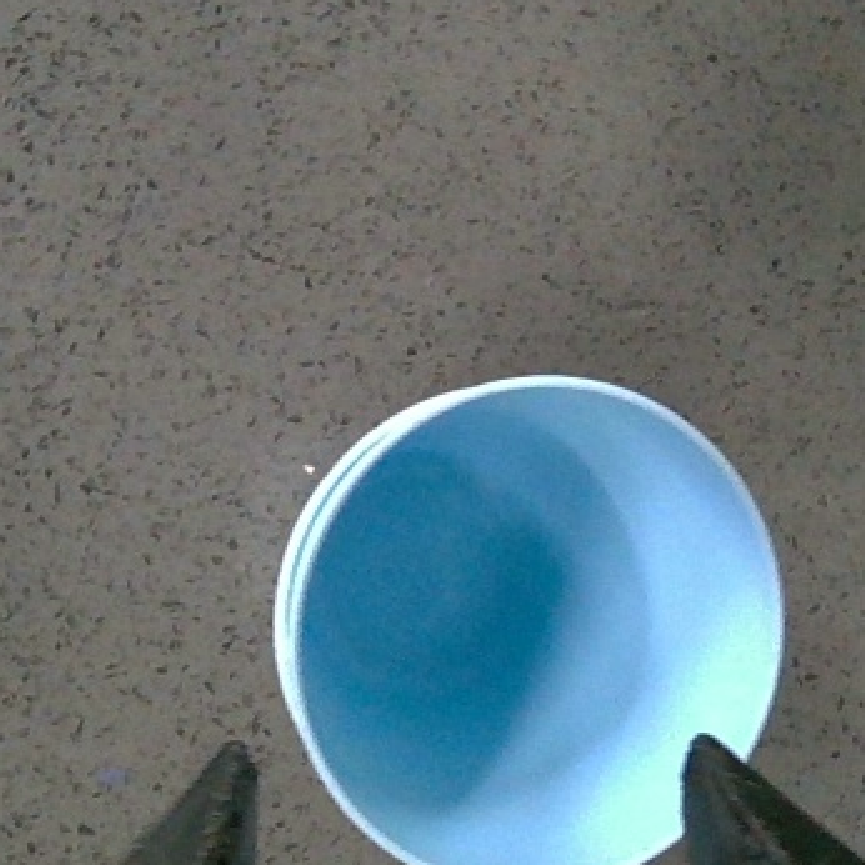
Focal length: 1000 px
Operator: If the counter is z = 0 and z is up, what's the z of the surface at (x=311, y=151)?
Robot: 0.0 centimetres
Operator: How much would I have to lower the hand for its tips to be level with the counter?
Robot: 13.8 centimetres
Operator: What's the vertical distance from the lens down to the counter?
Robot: 23.3 centimetres
